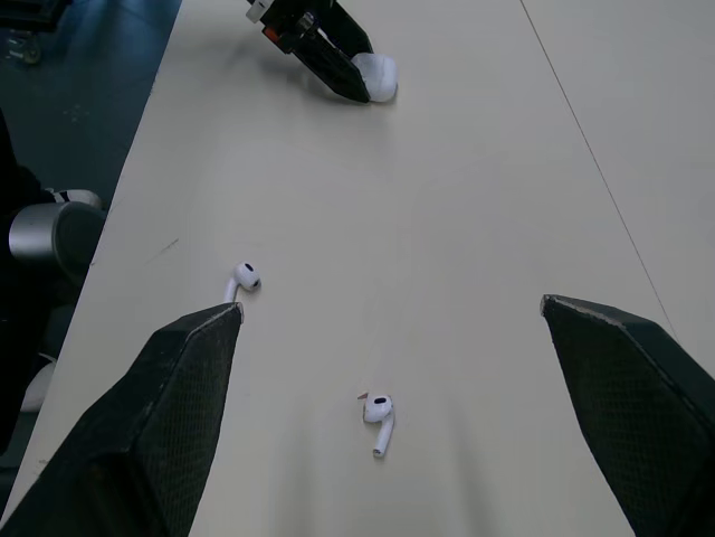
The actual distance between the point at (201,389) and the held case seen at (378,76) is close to 0.346 m.
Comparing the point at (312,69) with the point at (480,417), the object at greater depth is the point at (312,69).
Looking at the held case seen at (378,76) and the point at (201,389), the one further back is the held case seen at (378,76).
